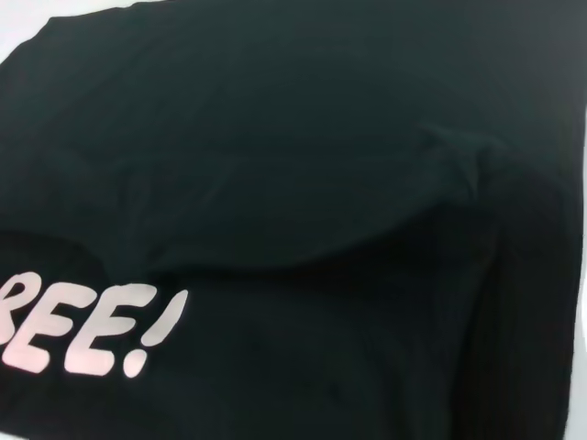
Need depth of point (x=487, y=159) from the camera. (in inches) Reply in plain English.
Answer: The z-distance from the camera to point (x=487, y=159) is 11.9 inches.
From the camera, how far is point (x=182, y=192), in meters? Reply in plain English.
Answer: The camera is separated from point (x=182, y=192) by 0.362 meters.
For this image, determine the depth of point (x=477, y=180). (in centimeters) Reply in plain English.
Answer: In this image, the depth of point (x=477, y=180) is roughly 29.6 centimeters.
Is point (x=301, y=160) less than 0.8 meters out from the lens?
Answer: Yes.
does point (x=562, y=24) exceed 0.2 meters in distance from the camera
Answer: Yes.
